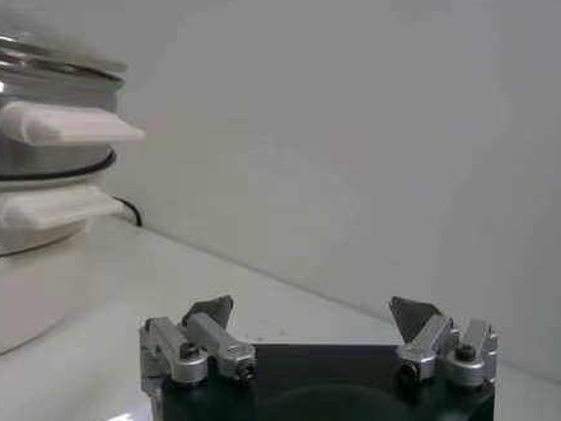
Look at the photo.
Quick one: how much further out is the surface at <223, 9> than the surface at <14, 111>? -> About 11.8 in.
If I'm looking through this camera, how far away is the surface at <468, 171>? -> About 18.9 in.
The surface at <27, 382> and the surface at <182, 258>: which of them is farther from the lens? -> The surface at <182, 258>.
